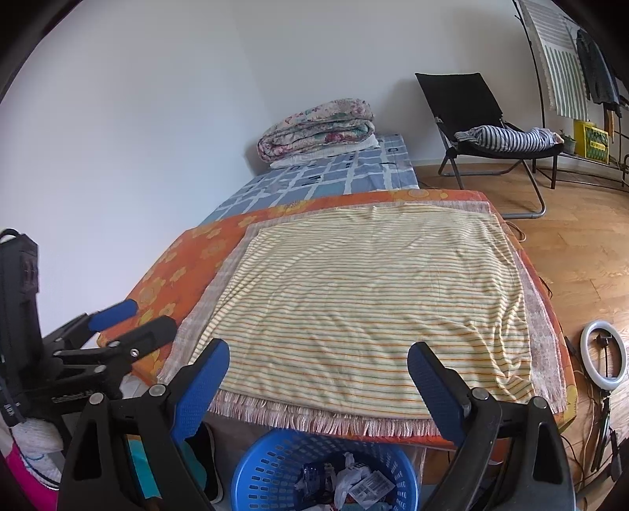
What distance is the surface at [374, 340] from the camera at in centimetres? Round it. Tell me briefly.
31 centimeters, roughly.
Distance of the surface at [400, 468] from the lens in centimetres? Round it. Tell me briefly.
About 23 centimeters from the camera.
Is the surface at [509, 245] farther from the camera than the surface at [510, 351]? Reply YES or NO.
YES.
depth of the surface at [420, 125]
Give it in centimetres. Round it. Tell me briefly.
147 centimeters.
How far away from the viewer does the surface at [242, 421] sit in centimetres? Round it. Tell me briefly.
Approximately 28 centimeters.
